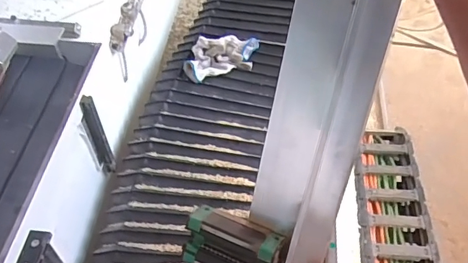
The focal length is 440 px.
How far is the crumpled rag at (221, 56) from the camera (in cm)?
103.2
